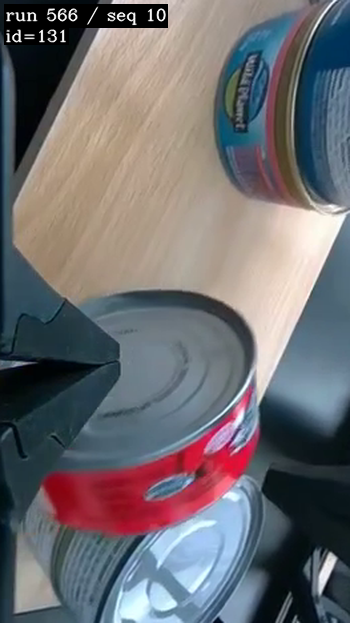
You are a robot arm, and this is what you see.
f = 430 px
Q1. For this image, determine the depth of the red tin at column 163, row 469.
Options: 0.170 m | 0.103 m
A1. 0.103 m

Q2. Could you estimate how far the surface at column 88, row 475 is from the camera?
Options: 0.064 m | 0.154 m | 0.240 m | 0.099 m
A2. 0.099 m

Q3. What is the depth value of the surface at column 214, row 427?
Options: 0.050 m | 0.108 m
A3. 0.108 m

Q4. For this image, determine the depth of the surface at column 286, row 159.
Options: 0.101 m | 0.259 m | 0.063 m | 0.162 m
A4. 0.162 m

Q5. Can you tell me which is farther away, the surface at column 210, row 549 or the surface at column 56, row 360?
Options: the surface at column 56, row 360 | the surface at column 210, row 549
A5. the surface at column 210, row 549

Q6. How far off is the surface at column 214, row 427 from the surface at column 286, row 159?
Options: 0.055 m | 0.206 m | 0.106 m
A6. 0.106 m

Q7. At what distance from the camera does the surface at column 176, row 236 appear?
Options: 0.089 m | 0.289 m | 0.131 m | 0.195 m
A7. 0.195 m

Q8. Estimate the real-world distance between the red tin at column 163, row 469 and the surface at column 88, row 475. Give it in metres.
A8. 0.018 m.

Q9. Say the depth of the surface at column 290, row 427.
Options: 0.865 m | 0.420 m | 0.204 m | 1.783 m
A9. 0.420 m

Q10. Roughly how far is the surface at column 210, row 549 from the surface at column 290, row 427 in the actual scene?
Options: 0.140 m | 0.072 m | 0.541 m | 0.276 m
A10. 0.276 m

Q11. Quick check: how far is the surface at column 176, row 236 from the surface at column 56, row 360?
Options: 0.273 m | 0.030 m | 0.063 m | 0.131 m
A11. 0.131 m

